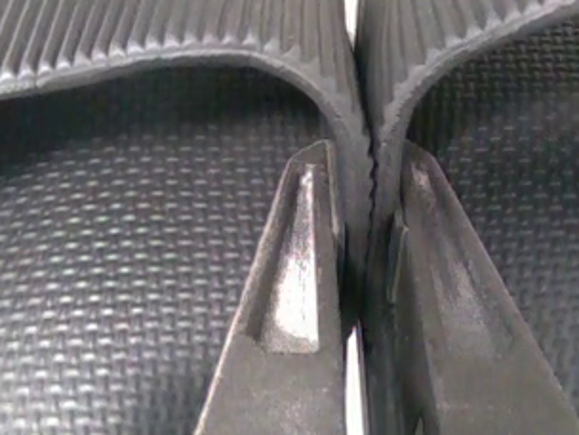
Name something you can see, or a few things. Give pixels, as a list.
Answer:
- black slippers (90, 235)

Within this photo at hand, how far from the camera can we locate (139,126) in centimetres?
16.3

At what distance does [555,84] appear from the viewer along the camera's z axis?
15.9cm

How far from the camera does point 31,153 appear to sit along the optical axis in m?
0.162

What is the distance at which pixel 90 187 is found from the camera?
0.522ft

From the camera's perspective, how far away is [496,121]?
15.5 cm
